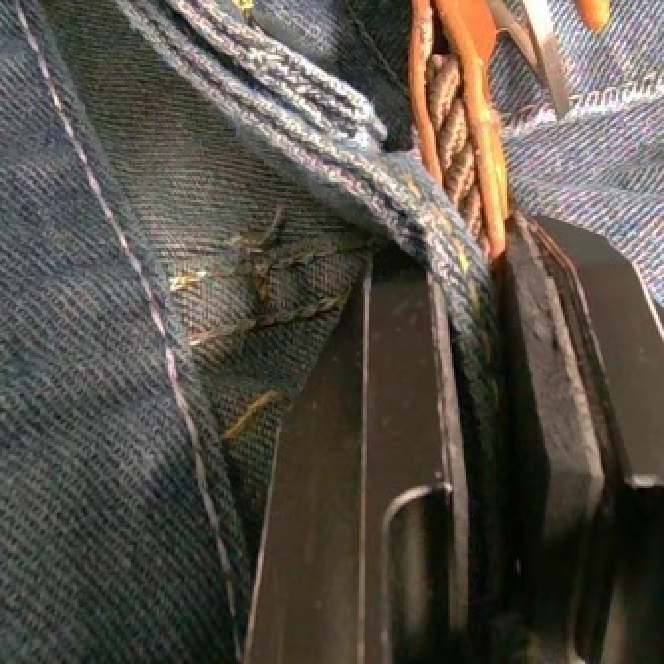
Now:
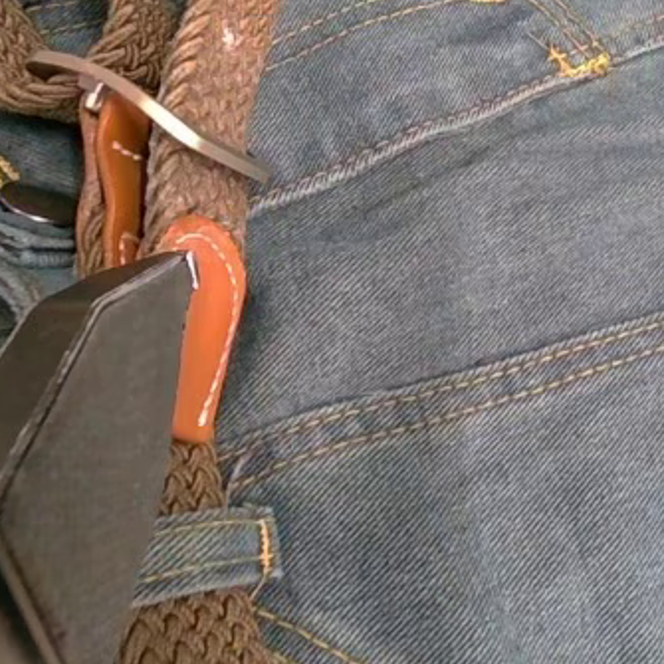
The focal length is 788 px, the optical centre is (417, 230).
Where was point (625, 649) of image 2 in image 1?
out of view
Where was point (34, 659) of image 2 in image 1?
on the gripper
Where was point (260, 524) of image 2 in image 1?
hidden
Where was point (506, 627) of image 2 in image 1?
out of view
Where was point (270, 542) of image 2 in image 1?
hidden
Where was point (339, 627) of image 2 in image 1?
out of view
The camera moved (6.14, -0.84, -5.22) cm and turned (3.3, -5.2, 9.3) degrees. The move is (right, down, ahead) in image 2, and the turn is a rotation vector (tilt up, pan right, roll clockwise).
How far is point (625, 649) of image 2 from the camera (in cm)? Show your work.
Match in image 1: out of view, so can't triangulate
Estimated depth: about 16.0 cm
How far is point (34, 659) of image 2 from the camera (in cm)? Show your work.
Match in image 1: it moves with the camera, so can't triangulate
Estimated depth: about 6.3 cm
